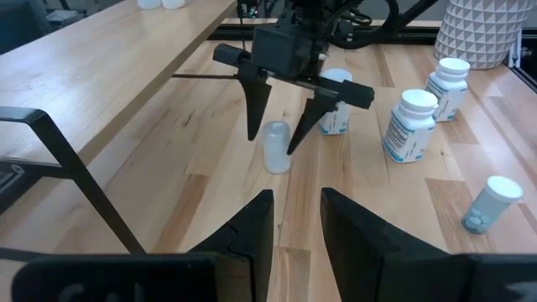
The width of the pale translucent bottle at column 277, row 129 is 2.9 centimetres.
The pale translucent bottle at column 277, row 129 sits 31.8 centimetres from the camera.
